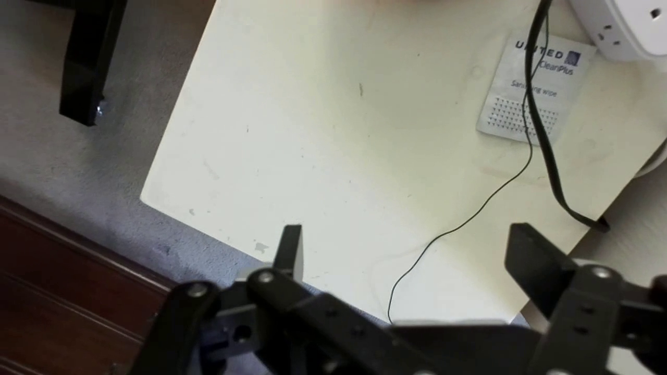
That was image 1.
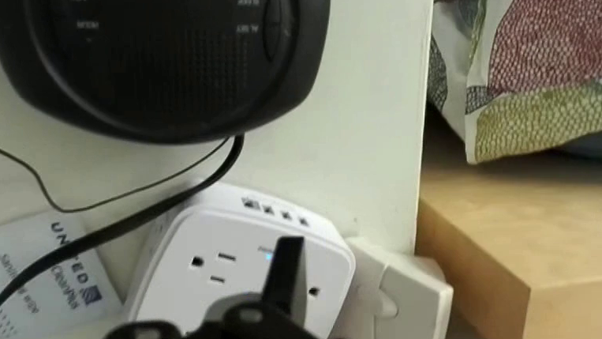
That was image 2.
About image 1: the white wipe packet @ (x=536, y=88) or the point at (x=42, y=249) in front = The white wipe packet @ (x=536, y=88).
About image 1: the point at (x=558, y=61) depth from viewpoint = 28.2 centimetres.
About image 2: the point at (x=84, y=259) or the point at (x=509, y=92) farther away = The point at (x=509, y=92).
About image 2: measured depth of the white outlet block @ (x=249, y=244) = 28.1 centimetres.
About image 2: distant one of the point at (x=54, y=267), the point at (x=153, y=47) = The point at (x=54, y=267).
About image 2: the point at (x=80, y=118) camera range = 24.3 centimetres.
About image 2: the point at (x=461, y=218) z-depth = 34.7 centimetres.
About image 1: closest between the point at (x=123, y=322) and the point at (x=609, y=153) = The point at (x=609, y=153).
